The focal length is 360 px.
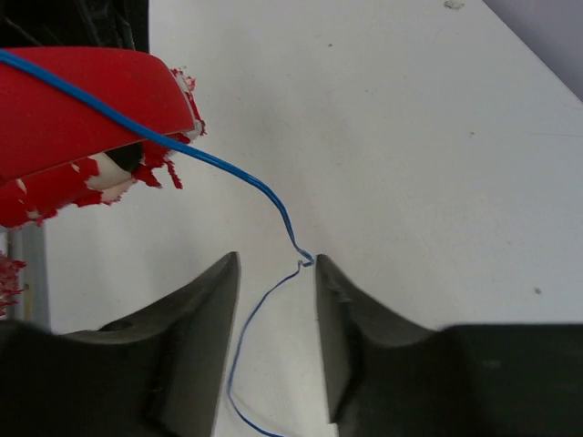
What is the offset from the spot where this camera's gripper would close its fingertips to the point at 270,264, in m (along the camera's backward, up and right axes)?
(-0.233, -0.027, -0.017)

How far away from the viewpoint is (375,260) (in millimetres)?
382

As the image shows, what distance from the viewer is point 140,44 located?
0.168m

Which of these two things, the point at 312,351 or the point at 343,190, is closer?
the point at 312,351

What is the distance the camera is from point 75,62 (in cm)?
8.1

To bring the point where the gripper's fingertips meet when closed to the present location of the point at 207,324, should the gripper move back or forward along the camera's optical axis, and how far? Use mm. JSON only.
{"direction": "back", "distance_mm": 59}

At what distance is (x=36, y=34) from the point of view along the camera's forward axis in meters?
0.156

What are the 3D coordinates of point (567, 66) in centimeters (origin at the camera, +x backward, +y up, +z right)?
(-48.5, 21.6, 37.9)

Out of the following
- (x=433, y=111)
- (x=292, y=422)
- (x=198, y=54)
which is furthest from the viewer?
(x=198, y=54)

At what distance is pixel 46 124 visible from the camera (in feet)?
0.241

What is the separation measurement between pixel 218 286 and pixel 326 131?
1.272ft

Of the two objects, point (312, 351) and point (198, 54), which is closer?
point (312, 351)

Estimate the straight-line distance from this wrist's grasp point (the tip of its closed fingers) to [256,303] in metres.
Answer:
0.226

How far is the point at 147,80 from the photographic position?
9.6 cm

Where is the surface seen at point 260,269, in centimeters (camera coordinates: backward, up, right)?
(-38.0, -4.9, -3.4)

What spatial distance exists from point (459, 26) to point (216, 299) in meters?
0.622

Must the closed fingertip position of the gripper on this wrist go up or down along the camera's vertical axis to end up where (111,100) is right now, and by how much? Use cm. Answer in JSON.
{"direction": "up", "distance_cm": 4.6}

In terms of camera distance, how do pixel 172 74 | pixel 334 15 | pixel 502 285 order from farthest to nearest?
pixel 334 15
pixel 502 285
pixel 172 74

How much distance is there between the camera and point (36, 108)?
0.237 ft

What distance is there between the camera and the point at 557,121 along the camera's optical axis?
46.1cm

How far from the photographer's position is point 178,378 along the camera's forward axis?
6.8 cm

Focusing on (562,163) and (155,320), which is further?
(562,163)

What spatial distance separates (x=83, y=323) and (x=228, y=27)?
47.1 centimetres

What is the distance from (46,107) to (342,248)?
1.107 ft

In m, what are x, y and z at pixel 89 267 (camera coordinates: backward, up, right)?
(-0.385, -0.047, -0.220)

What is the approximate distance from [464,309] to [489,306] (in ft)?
0.089

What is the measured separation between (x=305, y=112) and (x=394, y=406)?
0.464 m
